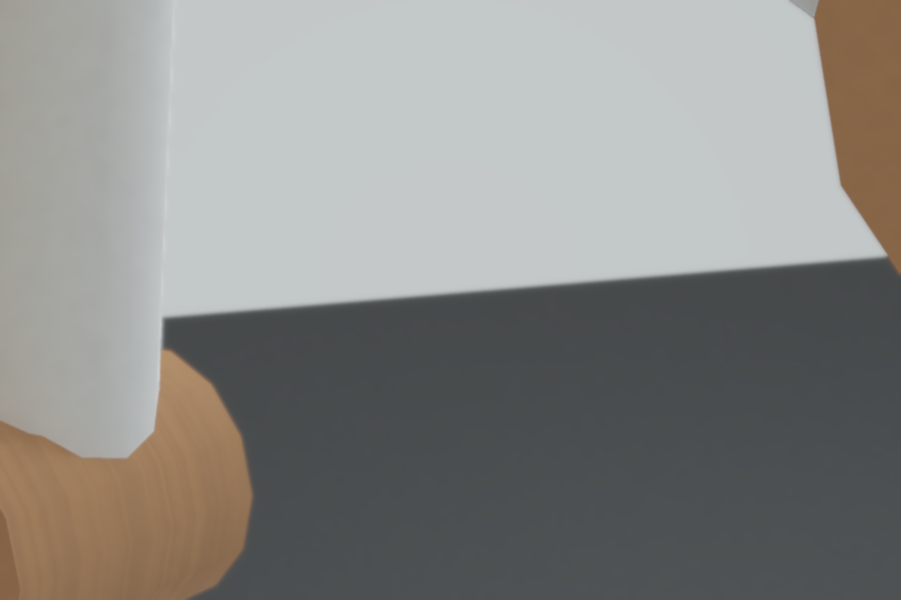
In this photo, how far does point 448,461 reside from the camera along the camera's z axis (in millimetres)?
3556

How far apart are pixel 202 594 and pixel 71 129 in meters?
2.472

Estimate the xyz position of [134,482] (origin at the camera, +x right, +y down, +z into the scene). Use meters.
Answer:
(-0.089, 0.051, 0.431)

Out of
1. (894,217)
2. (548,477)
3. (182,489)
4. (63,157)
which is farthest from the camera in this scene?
(548,477)

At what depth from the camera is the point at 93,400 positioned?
42.0 cm

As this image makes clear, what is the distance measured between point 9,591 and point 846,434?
11.837 feet

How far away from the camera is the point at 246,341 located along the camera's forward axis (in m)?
4.670

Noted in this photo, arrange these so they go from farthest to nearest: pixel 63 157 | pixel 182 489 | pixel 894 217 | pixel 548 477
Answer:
1. pixel 548 477
2. pixel 182 489
3. pixel 63 157
4. pixel 894 217

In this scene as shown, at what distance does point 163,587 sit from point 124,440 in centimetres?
4.9

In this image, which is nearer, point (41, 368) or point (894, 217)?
point (894, 217)

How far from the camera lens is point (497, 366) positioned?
443.2cm

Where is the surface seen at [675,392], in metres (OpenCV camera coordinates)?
(0.613, 0.252, 4.186)

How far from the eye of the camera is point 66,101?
394 millimetres

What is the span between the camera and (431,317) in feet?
16.552

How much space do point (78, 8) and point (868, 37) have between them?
10.52 inches

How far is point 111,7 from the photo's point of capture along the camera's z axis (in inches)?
15.49

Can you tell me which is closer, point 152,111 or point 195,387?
point 152,111

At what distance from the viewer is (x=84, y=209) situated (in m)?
0.403

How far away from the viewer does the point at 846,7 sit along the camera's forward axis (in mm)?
167

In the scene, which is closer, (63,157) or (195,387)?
(63,157)

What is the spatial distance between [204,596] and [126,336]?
242.9 cm

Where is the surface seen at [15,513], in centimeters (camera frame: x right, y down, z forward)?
(-11.3, 5.5, 39.7)

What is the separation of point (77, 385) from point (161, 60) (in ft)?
0.298
